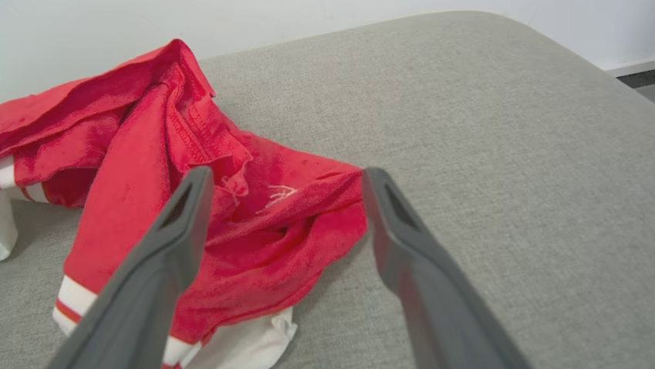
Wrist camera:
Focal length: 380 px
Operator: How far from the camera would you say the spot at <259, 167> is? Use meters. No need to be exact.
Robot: 0.20 m
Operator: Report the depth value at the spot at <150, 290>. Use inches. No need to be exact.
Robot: 3 in
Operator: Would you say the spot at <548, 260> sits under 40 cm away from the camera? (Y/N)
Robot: Y
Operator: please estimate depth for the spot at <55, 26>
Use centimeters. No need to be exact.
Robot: 51 cm
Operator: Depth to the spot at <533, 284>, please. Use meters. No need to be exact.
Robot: 0.20 m
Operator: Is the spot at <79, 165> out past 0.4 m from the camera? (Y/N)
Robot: N
